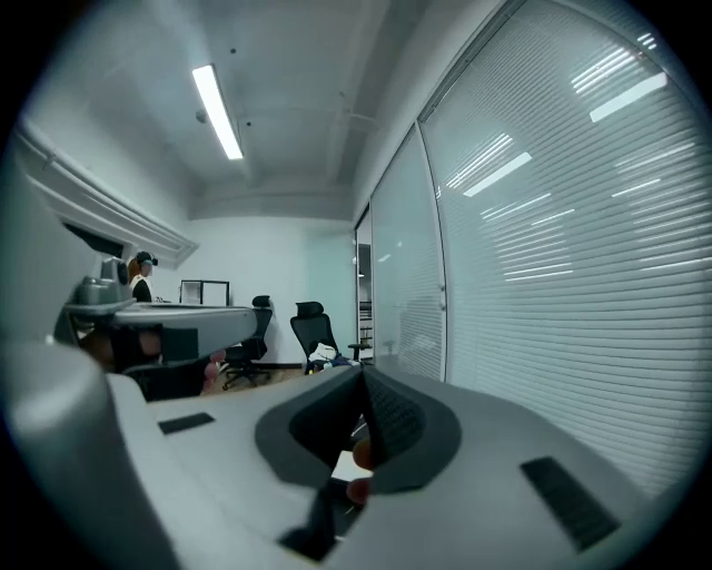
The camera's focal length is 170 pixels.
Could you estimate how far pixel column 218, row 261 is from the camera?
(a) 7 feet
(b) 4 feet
a
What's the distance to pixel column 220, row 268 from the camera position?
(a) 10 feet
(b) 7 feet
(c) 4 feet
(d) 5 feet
b
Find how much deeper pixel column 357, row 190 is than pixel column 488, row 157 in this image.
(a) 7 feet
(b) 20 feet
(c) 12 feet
a
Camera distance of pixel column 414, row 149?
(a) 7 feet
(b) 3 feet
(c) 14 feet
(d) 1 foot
b
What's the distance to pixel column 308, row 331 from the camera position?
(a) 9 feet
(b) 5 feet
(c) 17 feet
b
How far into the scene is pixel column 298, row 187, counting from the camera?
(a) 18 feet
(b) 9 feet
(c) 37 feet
b
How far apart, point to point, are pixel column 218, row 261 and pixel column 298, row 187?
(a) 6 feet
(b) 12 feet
a
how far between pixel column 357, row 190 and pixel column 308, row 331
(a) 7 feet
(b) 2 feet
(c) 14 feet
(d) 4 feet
a
